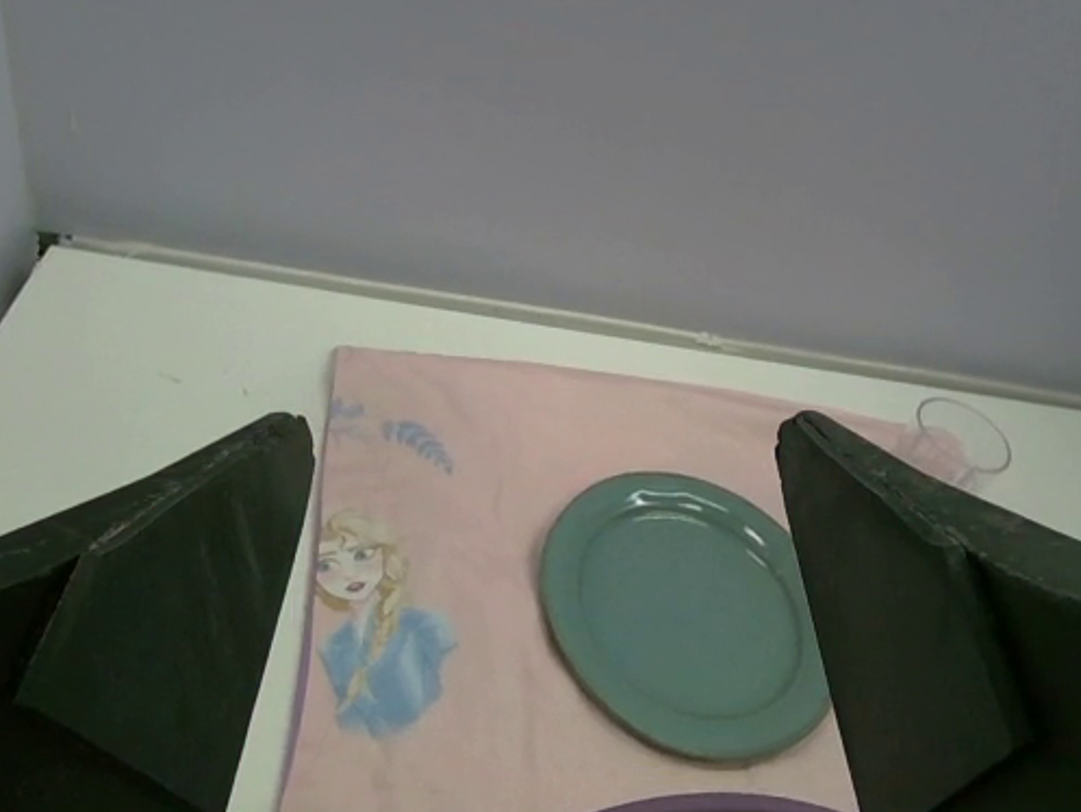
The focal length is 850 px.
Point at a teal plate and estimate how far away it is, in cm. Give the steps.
Pixel: (671, 591)
Endpoints: (642, 474), (714, 761)
Apparent size = √((714 - 642)² + (761 - 474)²) = 296 px
Real size ≈ 21.2 cm
Distance = focal length · real size / apparent size = 850 · 21.2 / 296 = 60.9 cm
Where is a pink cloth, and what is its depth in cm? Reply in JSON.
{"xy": [465, 454], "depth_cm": 64.8}
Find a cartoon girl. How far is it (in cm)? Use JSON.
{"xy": [383, 656], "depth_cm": 51.1}
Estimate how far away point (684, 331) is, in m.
0.87
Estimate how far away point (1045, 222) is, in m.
0.81
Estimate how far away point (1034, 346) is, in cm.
92.9
